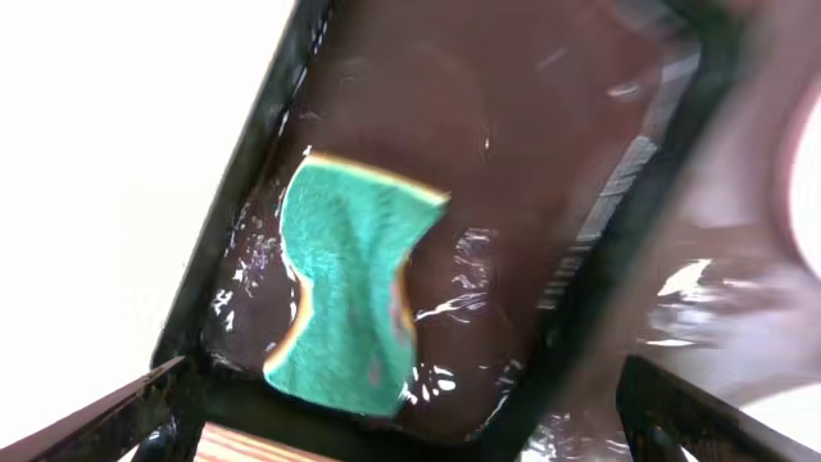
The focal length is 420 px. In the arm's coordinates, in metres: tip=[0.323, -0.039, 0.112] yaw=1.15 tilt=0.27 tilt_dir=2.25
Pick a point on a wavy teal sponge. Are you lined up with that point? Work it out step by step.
Wavy teal sponge: pixel (361, 212)
Going straight down, the gripper lands at: (383, 258)
Error right in the image ≈ -0.011 m
Error up in the image ≈ 0.021 m
Image right, in the arm's axes = (cos(yaw), sin(yaw)) = (cos(1.15), sin(1.15)) = (0.408, 0.913)
Image up, in the arm's axes = (-sin(yaw), cos(yaw)) = (-0.913, 0.408)
Move = error right × image right + error up × image up = -0.011 × (0.408, 0.913) + 0.021 × (-0.913, 0.408) = (-0.024, -0.001) m
Goal = tip + move = (0.323, -0.039) + (-0.024, -0.001) = (0.299, -0.040) m
Length of the move = √((-0.024)² + (-0.001)²) = 0.024 m
Lined up (within 0.02 m)? 0.024 ≥ 0.02, so no
